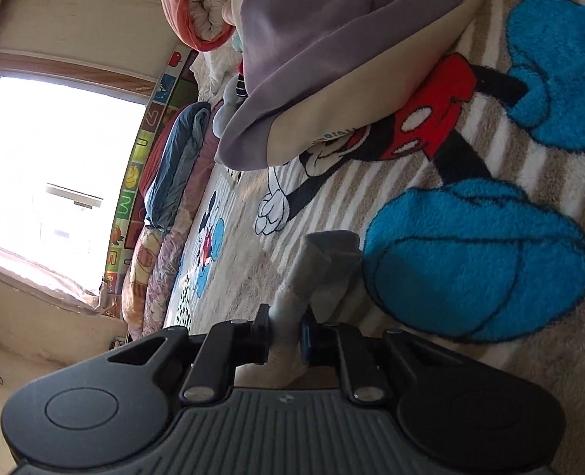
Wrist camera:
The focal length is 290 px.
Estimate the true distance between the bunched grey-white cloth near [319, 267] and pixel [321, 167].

0.121 m

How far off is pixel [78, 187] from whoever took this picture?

I'd estimate 1.440 m.

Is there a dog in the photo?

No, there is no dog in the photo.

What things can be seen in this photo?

There is a black gripper, a grey-white cloth, a striped blanket with cartoon prints, a purple and beige cloth, a pile of folded fabrics and a bright window.

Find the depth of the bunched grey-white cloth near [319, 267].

0.102 m from the camera.

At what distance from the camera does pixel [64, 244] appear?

1.479 m.

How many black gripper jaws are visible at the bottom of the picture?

There are two black gripper jaws.

